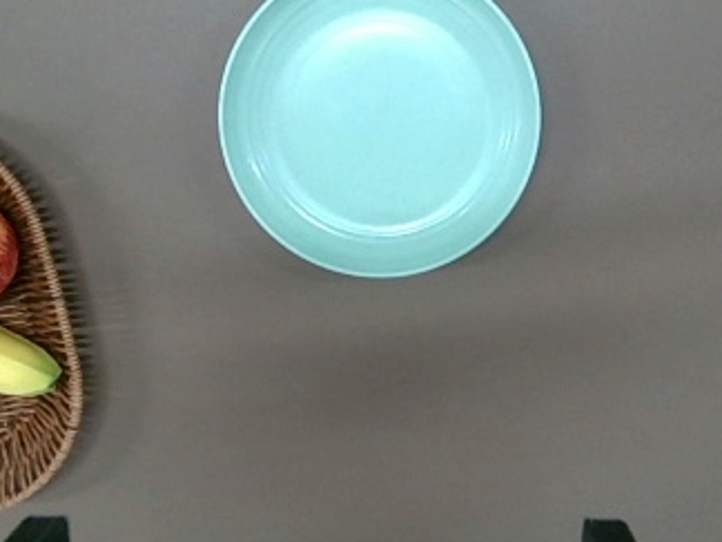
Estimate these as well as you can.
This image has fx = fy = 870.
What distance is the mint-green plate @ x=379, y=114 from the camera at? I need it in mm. 542 mm.
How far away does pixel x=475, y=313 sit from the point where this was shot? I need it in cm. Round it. 57 cm.
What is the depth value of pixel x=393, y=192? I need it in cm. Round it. 55 cm.
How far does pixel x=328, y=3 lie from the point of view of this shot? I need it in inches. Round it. 21 in.
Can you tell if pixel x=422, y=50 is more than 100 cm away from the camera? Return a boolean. False
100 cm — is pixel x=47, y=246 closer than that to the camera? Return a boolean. True
